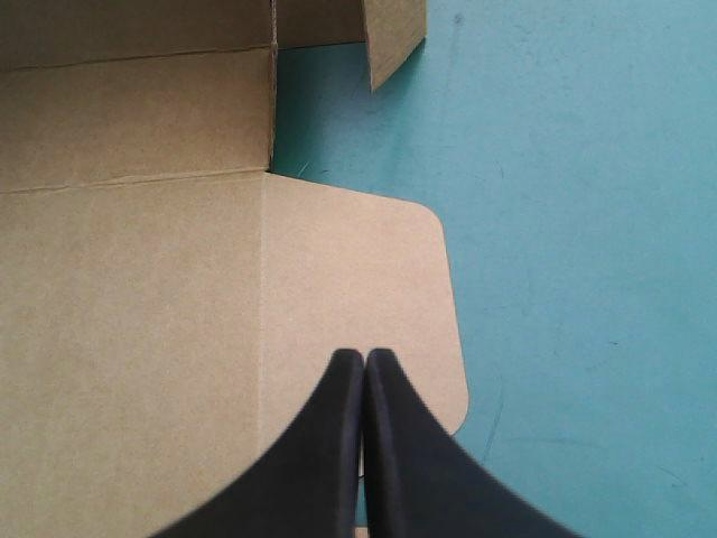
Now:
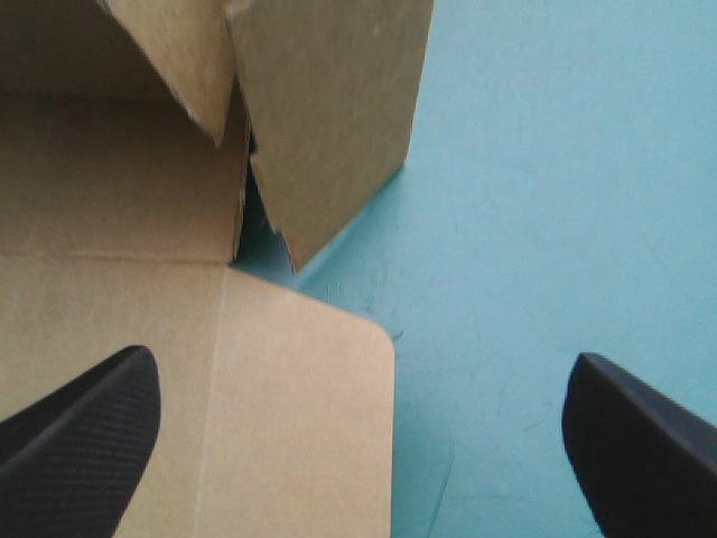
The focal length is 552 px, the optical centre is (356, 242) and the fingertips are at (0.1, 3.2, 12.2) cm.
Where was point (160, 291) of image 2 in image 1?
[202, 201]
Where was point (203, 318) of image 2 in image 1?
[246, 218]
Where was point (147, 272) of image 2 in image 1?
[187, 187]
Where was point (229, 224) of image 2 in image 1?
[262, 137]
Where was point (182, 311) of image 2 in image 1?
[225, 214]
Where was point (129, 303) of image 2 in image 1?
[172, 214]
